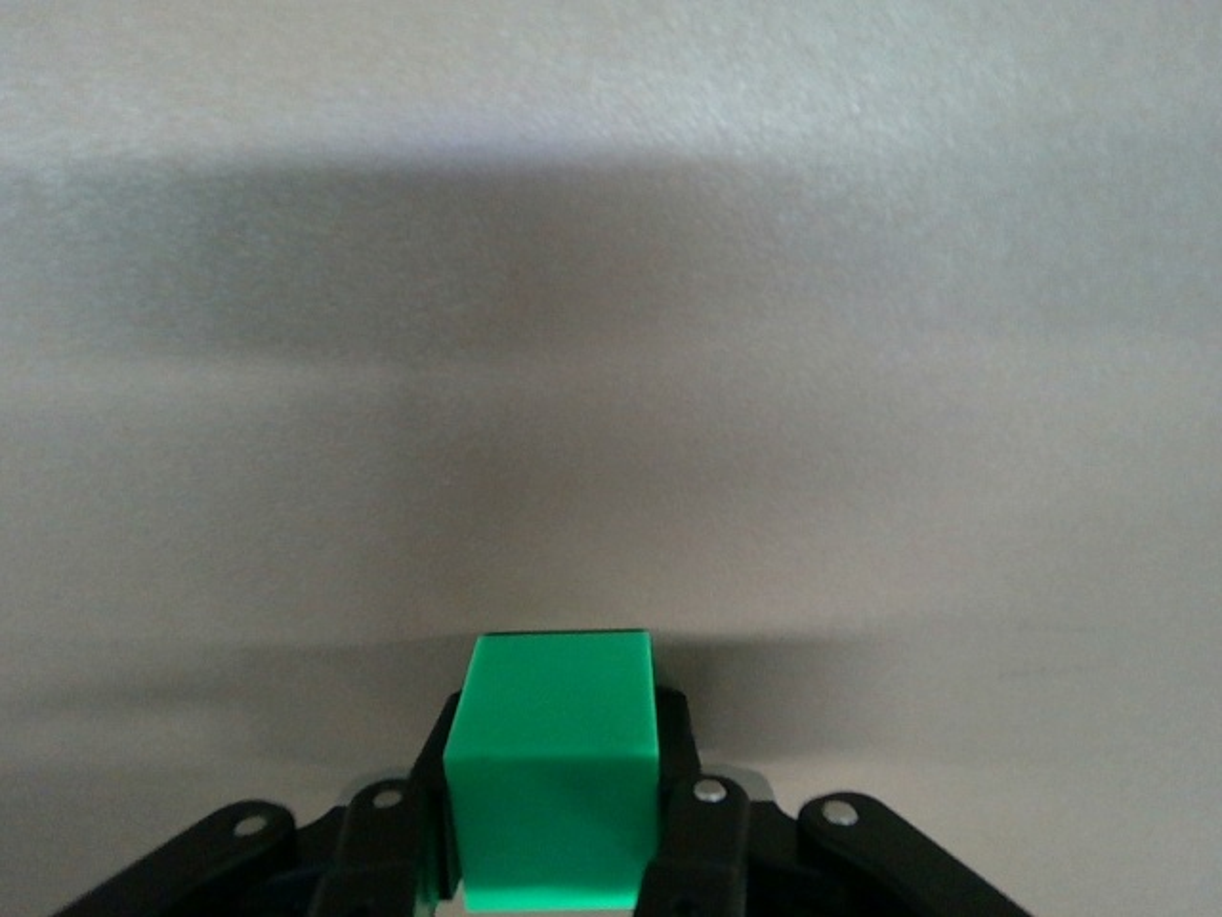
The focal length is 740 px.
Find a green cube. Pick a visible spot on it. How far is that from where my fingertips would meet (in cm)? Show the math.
Where the fingertips would meet: at (567, 730), depth ≈ 16.4 cm
Green cube: at (554, 736), depth ≈ 12.1 cm
Ahead = object depth − fingertip depth = 12.1 − 16.4 = -4.3 cm
Right of the fingertips ≈ 0.1 cm
Down from the fingertips ≈ -1.5 cm
Straight-line distance = √(ahead² + right² + down²) = √((-4.3)² + 0.1² + (-1.5)²) = 4.6 cm
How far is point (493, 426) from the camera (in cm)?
12.9
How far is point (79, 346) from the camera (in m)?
0.125
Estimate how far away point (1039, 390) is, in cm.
12.6
